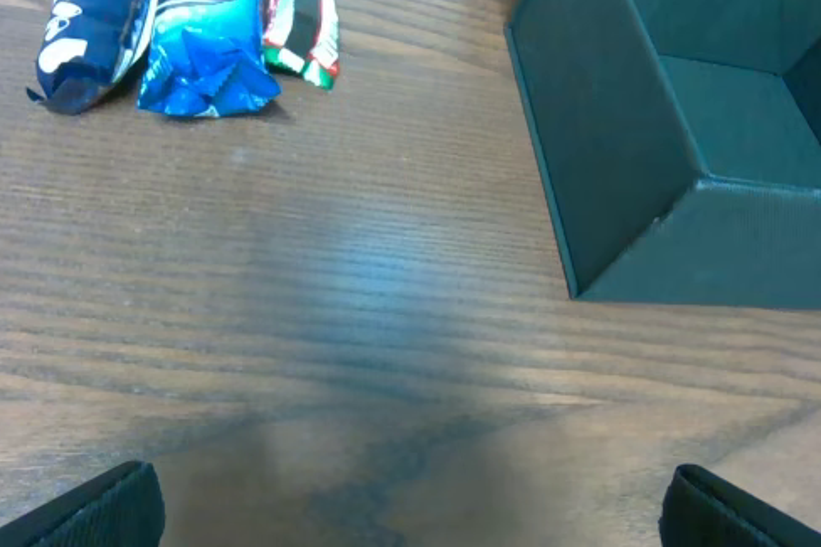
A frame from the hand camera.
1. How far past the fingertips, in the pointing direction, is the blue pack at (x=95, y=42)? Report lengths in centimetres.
15.5 centimetres.
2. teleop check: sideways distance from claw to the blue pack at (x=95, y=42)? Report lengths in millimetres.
118 millimetres to the left.
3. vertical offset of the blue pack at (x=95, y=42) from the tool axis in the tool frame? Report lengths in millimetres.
69 millimetres up.
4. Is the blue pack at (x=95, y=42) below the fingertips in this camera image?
No.
